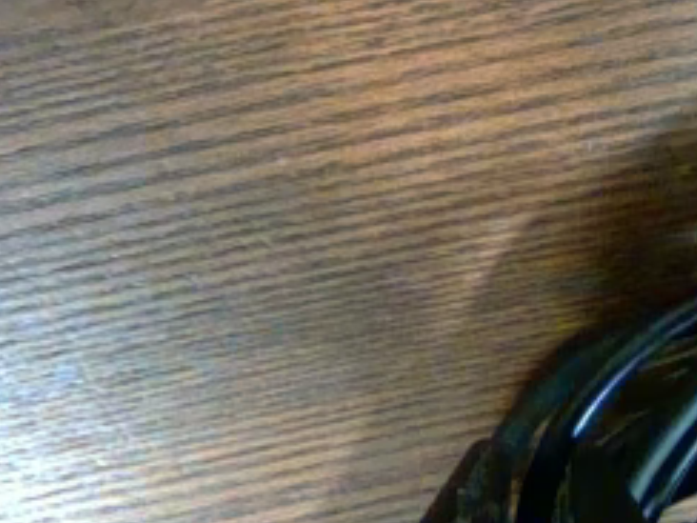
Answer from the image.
**Question:** Determine whether point [404, 498] or point [435, 101] is closer to the camera.
**Answer:** It looks like point [435, 101] is nearer.

**Question:** Give the depth of point [524, 344] relative to the camera.
**Answer:** Roughly 4.4 in from the viewpoint.

**Question:** What's the z-distance of point [584, 144] from the camera?
**Answer:** Looks like 3.9 in.

**Question:** depth of point [87, 461]
**Answer:** About 4.8 in from the camera.

